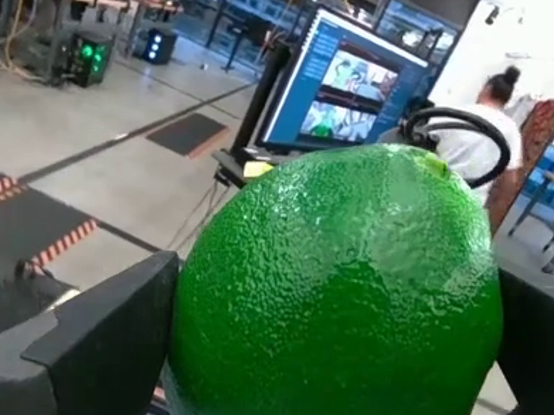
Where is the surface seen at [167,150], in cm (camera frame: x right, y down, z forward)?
(-97.0, -50.5, 407.4)

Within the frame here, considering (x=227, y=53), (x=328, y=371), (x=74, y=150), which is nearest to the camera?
(x=328, y=371)

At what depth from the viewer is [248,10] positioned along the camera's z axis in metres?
5.625

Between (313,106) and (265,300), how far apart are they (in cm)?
137.1

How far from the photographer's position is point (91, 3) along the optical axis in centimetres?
452.1

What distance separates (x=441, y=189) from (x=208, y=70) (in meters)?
6.217

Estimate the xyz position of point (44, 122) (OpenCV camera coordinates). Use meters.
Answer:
(-1.822, -0.667, 3.573)

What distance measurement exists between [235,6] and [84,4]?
1874mm

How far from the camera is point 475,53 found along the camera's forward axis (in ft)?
16.539

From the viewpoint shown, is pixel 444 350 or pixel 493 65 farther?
pixel 493 65

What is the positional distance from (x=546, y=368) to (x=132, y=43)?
6318 mm

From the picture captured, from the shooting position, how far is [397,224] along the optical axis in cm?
8.0

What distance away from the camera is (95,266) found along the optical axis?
2.323 metres

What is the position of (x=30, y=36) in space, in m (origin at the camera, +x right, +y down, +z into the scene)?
(-2.381, -1.654, 4.362)

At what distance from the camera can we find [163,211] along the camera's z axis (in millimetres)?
3102

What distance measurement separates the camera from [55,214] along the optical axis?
2.572m

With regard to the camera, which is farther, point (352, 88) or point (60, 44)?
point (60, 44)

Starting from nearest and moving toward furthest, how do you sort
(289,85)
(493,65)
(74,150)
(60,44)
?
(289,85) < (74,150) < (60,44) < (493,65)

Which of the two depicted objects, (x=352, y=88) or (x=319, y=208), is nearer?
(x=319, y=208)

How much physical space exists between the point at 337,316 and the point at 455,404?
0.089ft

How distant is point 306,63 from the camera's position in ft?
4.146

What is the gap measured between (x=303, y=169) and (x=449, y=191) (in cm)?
2.8

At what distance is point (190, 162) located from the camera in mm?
4036
